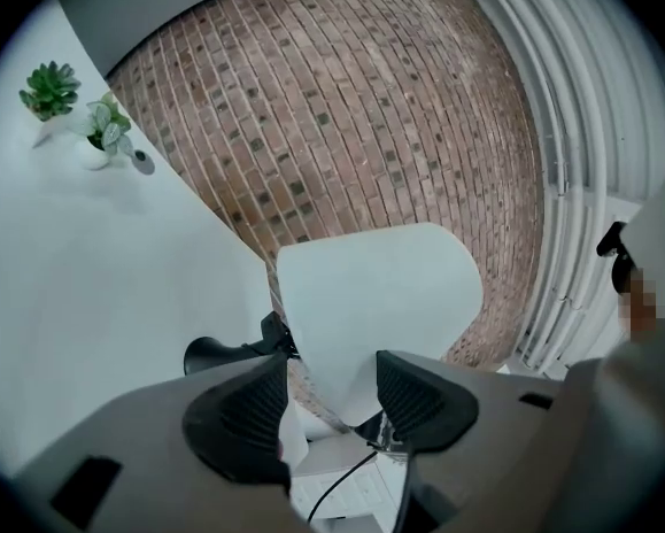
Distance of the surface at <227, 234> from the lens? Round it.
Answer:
I'd say 0.44 m.
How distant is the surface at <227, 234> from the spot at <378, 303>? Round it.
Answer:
Just about 0.48 m.
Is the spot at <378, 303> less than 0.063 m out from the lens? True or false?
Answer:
false
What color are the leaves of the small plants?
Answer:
The leaves are green.
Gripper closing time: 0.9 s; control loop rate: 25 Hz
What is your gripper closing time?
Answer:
My gripper closing time is 0.9 s.
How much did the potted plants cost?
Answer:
I can't tell from the picture.
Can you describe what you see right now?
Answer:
I see my gripper's dark ribbed fingers in front of a smooth white object with a rounded corner, with two small potted plants on a white surface to the left, brickwork behind and white pipes on the right.
